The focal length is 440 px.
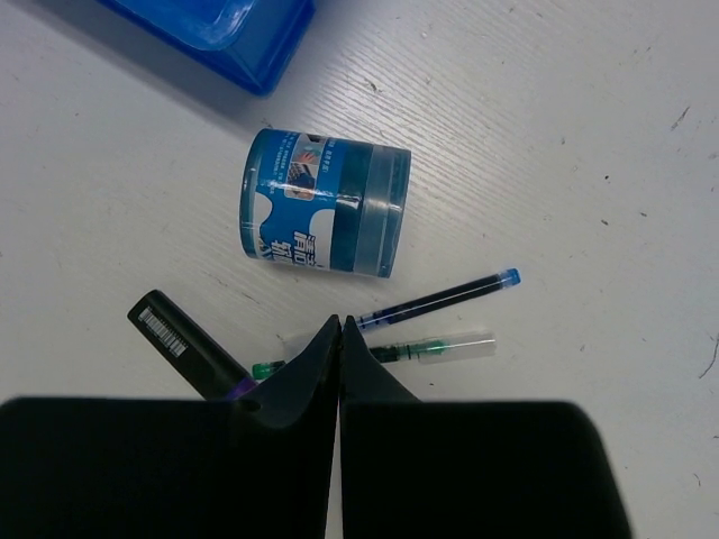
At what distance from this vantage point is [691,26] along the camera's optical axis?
233 millimetres

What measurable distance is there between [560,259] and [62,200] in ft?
0.949

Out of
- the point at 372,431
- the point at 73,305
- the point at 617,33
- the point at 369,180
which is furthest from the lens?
the point at 73,305

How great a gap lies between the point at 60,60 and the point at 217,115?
3.64 inches

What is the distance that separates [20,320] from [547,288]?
31.4 centimetres

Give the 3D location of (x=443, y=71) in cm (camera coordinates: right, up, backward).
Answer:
(4.6, 11.2, -23.9)

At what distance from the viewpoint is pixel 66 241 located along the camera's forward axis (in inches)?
10.05

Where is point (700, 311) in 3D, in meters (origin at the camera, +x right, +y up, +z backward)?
(0.198, -0.021, -0.253)

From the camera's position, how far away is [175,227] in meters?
0.253

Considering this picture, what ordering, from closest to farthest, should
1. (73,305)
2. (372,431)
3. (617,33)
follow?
(372,431) → (617,33) → (73,305)

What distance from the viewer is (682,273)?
25.0cm

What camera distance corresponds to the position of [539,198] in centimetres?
24.7

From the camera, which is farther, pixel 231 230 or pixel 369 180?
pixel 231 230

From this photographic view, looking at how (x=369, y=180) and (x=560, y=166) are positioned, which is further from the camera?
(x=560, y=166)

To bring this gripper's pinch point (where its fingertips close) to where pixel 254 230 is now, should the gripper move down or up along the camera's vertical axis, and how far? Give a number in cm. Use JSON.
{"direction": "up", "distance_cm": 3.7}

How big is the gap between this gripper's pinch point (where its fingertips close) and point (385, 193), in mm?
67

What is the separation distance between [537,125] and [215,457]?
25.5cm

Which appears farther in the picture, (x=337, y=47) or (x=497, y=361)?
(x=497, y=361)

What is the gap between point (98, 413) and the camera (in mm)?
33

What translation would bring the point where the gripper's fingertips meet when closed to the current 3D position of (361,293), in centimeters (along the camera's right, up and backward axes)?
(0.7, 0.6, -10.6)

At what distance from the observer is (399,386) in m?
0.089

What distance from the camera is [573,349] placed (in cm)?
25.7

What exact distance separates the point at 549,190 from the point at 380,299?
0.373 feet

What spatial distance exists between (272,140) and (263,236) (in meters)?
0.042

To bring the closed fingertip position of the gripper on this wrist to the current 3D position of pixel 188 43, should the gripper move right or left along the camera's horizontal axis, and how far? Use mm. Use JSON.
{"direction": "left", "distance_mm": 56}

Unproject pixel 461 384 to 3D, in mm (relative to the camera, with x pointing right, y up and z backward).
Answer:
(60, -65, -262)

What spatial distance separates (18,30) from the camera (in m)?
0.240
